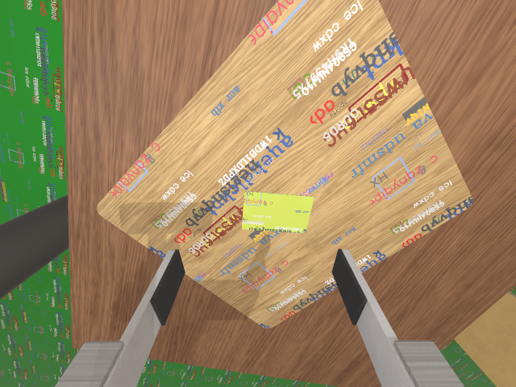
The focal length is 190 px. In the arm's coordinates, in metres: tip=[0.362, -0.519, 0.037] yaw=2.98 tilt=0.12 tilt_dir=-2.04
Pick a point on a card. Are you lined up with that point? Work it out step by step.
Card: at (276, 212)
Spot straight below the gripper: (254, 190)
Error right in the picture ≈ 0.027 m
Error up in the picture ≈ -0.030 m
Picture right, in the arm's axes = (cos(yaw), sin(yaw)) = (cos(2.98), sin(2.98)) = (-0.987, 0.161)
Picture up, in the arm's axes = (-sin(yaw), cos(yaw)) = (-0.161, -0.987)
Move = error right · picture right + error up · picture up = 0.027 · (-0.987, 0.161) + (-0.030) · (-0.161, -0.987) = (-0.022, 0.034) m
Target = tip + move = (0.362, -0.519) + (-0.022, 0.034) = (0.340, -0.485) m
Distance to move = √((-0.022)² + 0.034²) = 0.040 m
Lined up (within 0.02 m)? 0.040 ≥ 0.02, so no
